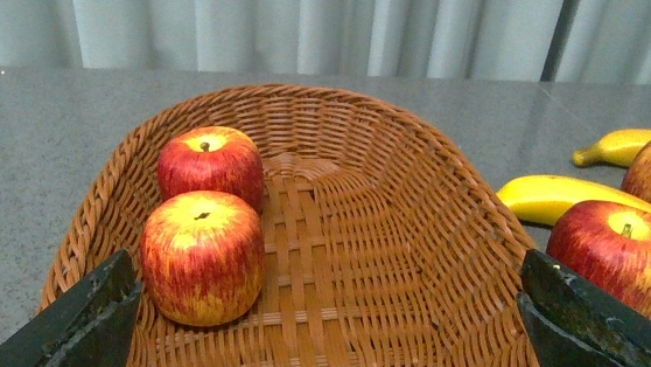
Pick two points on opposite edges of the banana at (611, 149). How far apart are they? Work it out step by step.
True span: about 3.0 cm
Edges: (611, 132), (611, 163)
Span in the image = 163 - 132 = 31 px
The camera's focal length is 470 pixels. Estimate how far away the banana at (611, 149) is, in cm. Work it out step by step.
Distance = focal length * true span / span in the image = 470 * 3.0 / 31 = 45.5 cm
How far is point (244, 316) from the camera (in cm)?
26.3
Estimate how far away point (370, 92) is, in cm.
60.1
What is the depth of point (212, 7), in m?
0.61
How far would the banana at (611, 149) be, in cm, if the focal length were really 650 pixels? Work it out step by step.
Distance = focal length * true span / span in the image = 650 * 3.0 / 31 = 62.9 cm
